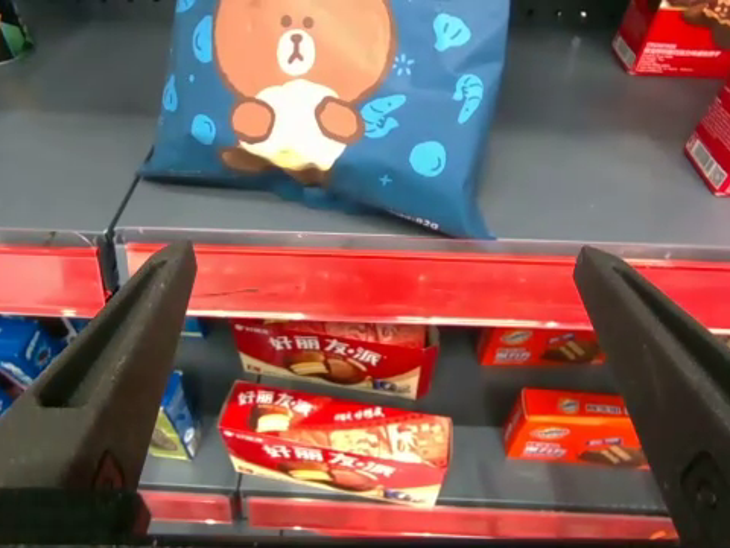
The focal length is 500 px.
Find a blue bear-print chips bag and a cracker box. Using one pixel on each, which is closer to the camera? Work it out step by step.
Blue bear-print chips bag: at (330, 93), depth ≈ 21.0 cm
Cracker box: at (350, 448), depth ≈ 48.2 cm
Depths: 21.0 < 48.2
Answer: blue bear-print chips bag
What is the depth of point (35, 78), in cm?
37.2
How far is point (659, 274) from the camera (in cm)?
25.3
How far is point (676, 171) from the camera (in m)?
0.30
